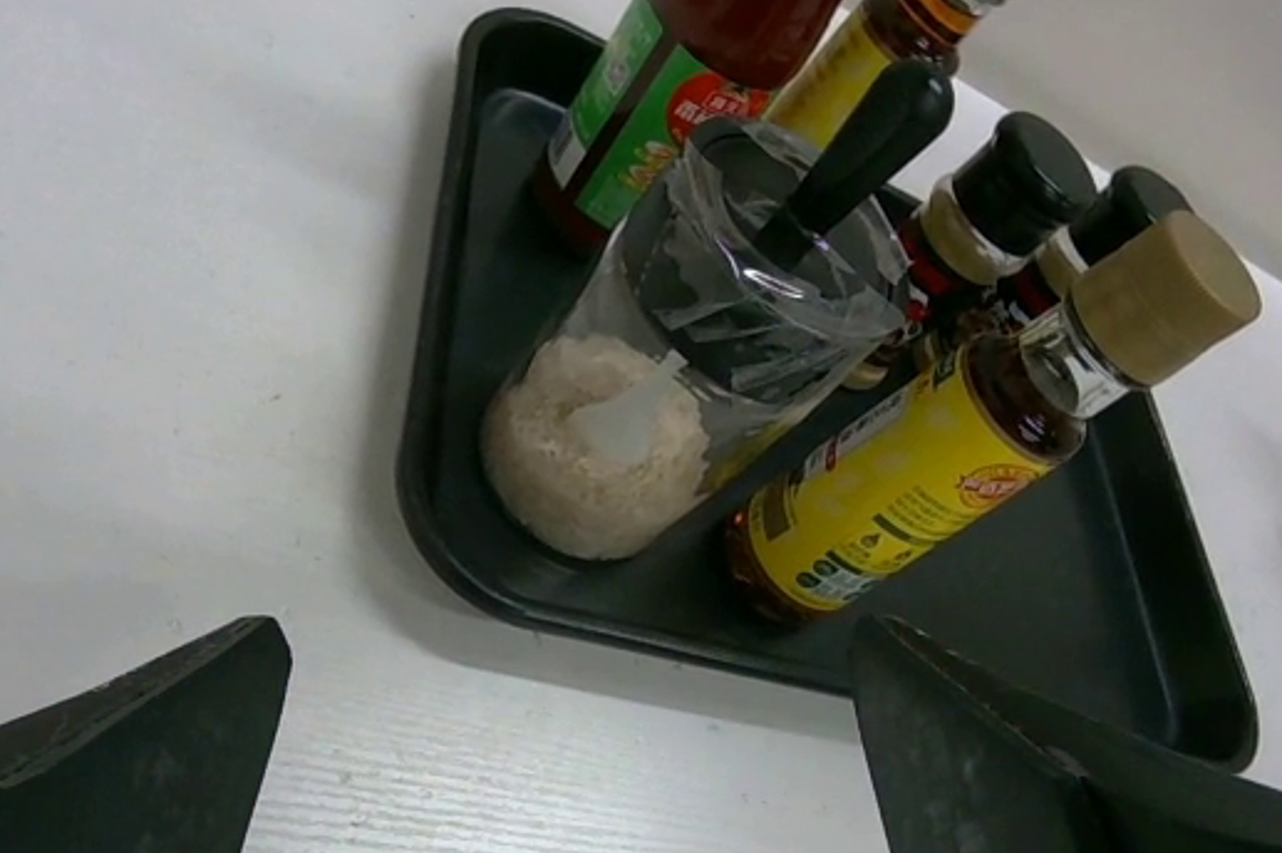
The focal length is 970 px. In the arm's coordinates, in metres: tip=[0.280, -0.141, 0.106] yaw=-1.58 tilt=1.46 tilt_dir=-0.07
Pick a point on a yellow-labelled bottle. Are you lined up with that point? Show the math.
Yellow-labelled bottle: pixel (995, 417)
Where the gripper would land, going straight down: (370, 798)
Offset right in the image ≈ 0.103 m
Offset up in the image ≈ 0.075 m
Image right, in the arm's axes = (cos(yaw), sin(yaw)) = (cos(-1.58), sin(-1.58)) = (-0.009, -1.000)
Image up, in the arm's axes = (-sin(yaw), cos(yaw)) = (1.000, -0.009)
Move = offset right × image right + offset up × image up = 0.103 × (-0.009, -1.000) + 0.075 × (1.000, -0.009) = (0.074, -0.104) m
New position = tip + move = (0.280, -0.141) + (0.074, -0.104) = (0.354, -0.245) m
Distance to move = √(0.074² + (-0.104)²) = 0.128 m
Lined up (within 0.02 m)? 0.128 ≥ 0.02, so no
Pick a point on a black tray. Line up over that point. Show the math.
Black tray: pixel (1077, 591)
Where the gripper would land, going straight down: (370, 798)
Offset right in the image ≈ 0.274 m
Offset up in the image ≈ 0.121 m
Image right, in the arm's axes = (cos(yaw), sin(yaw)) = (cos(-1.58), sin(-1.58)) = (-0.009, -1.000)
Image up, in the arm's axes = (-sin(yaw), cos(yaw)) = (1.000, -0.009)
Move = offset right × image right + offset up × image up = 0.274 × (-0.009, -1.000) + 0.121 × (1.000, -0.009) = (0.119, -0.275) m
New position = tip + move = (0.280, -0.141) + (0.119, -0.275) = (0.399, -0.416) m
Distance to move = √(0.119² + (-0.275)²) = 0.300 m
Already lined up (within 0.02 m)? 0.300 ≥ 0.02, so no
